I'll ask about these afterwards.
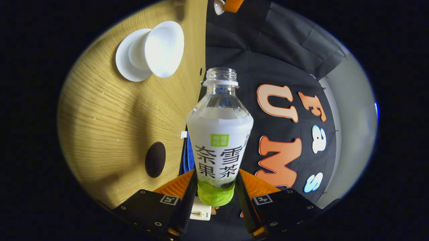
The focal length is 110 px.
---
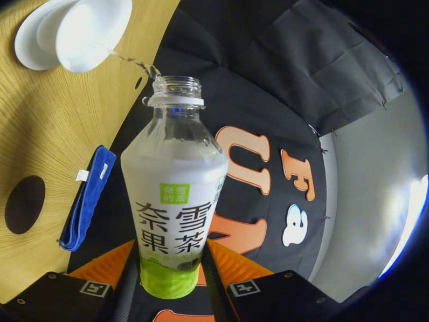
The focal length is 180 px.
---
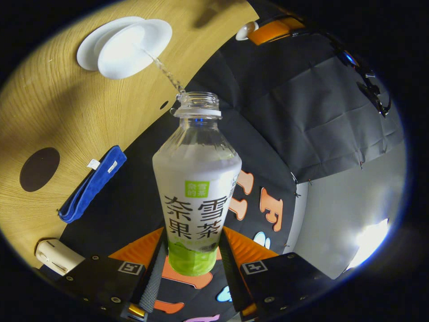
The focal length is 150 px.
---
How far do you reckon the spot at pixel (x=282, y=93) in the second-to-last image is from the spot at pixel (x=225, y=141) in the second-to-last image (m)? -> about 0.588 m
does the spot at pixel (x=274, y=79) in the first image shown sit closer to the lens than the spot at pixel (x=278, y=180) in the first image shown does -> no
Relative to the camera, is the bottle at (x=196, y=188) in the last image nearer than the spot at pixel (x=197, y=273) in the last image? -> yes
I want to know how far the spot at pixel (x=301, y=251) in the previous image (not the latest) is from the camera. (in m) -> about 0.723 m
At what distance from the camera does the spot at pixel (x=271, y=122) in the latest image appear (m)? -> about 0.850 m
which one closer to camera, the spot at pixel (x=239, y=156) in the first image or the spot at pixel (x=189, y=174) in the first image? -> the spot at pixel (x=239, y=156) in the first image
